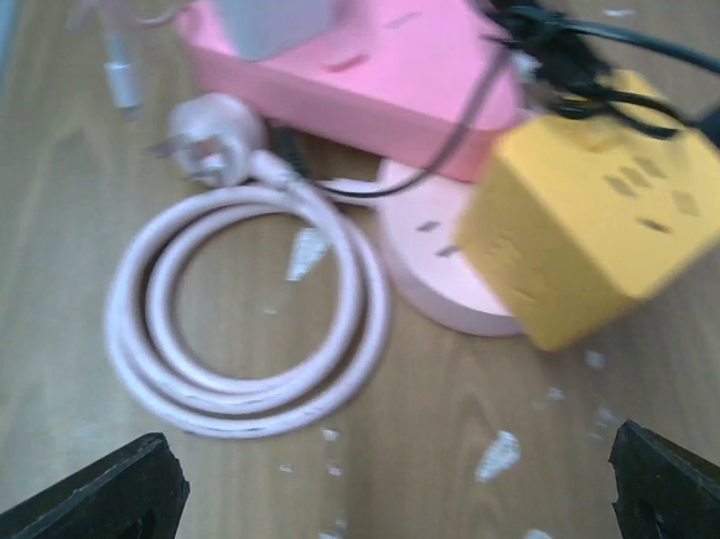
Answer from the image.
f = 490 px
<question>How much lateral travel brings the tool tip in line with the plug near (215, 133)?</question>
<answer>Left 71mm</answer>
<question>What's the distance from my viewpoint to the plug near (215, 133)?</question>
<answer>189mm</answer>
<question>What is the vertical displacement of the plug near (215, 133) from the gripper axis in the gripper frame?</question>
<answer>Up 44mm</answer>
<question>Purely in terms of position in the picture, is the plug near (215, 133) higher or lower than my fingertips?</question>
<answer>Higher</answer>
